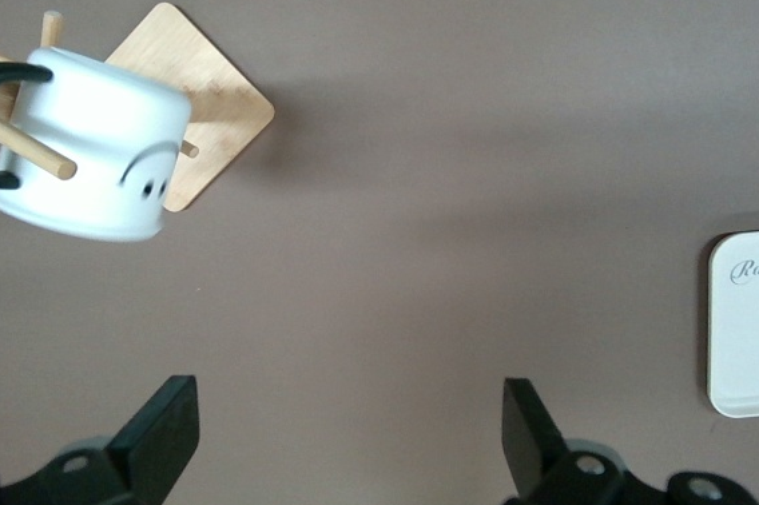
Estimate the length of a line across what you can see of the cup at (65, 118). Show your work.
Physical size ≈ 9.3 cm
Edges: (38, 225), (82, 56)
Size in the image = √((82 - 38)² + (225 - 56)²) = 175 px
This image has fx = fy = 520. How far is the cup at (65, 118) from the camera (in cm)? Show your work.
Depth = focal length × physical size / size in the image = 520 × 9.3 / 175 = 27.6 cm
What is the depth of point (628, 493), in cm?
10.0
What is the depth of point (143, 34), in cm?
52.7
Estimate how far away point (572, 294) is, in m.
0.585
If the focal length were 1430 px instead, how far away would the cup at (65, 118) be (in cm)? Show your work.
Depth = focal length × physical size / size in the image = 1430 × 9.3 / 175 = 76.0 cm
